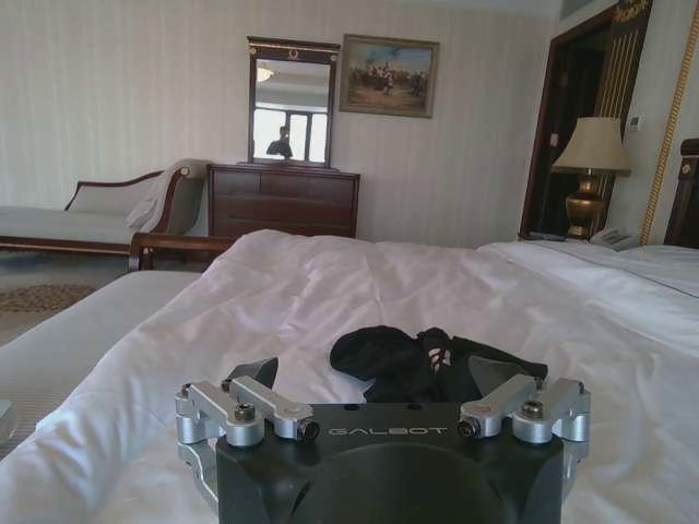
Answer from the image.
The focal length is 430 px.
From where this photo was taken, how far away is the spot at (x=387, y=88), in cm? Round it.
About 362 centimetres
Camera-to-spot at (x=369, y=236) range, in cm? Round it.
About 392 centimetres
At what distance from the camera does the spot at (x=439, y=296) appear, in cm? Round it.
About 113 centimetres
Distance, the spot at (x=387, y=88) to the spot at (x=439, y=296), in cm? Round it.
About 295 centimetres
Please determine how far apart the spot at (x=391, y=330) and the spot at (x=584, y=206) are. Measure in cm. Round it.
About 228 centimetres
